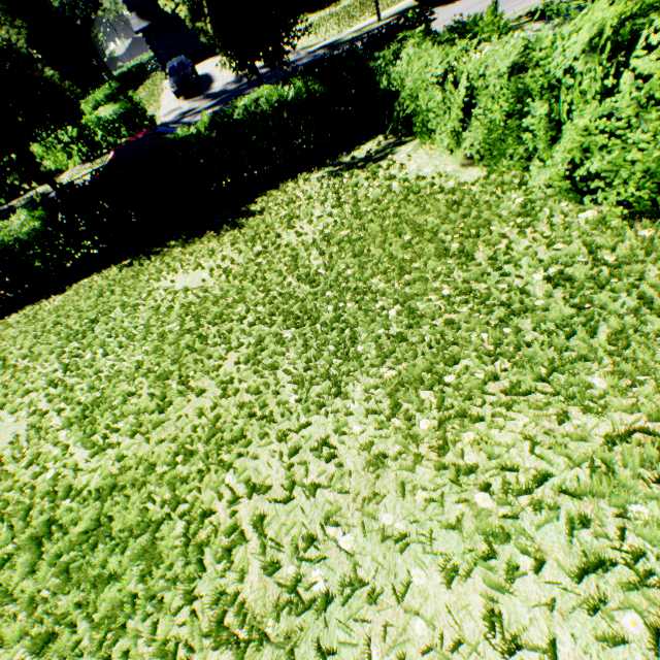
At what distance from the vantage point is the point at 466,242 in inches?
143

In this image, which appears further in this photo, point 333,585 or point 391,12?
point 391,12

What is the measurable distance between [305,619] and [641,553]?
1.52 meters

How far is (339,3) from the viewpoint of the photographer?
974 inches

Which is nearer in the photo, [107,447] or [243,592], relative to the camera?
[243,592]

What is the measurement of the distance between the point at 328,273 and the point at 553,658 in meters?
3.78

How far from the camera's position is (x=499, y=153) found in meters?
4.49

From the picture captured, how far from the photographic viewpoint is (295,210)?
252 inches

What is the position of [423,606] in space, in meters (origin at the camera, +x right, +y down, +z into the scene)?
(0.44, 1.30, 1.54)

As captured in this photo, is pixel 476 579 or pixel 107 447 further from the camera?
pixel 107 447

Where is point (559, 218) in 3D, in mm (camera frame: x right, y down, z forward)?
(2438, -1189, 3506)

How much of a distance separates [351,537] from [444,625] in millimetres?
589

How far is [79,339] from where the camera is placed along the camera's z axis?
560 cm

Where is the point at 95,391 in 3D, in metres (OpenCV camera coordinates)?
(-2.95, 0.77, 4.15)

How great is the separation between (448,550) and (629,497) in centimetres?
85

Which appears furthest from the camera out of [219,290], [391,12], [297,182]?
[391,12]

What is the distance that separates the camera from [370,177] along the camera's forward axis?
19.6 feet

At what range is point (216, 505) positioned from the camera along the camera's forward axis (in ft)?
7.32

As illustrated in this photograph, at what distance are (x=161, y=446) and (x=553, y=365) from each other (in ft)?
10.7

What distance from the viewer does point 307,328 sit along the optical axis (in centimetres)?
362

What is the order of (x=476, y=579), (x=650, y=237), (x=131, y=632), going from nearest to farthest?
(x=476, y=579) < (x=131, y=632) < (x=650, y=237)

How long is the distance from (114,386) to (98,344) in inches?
60.1

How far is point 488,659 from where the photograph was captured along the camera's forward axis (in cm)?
133
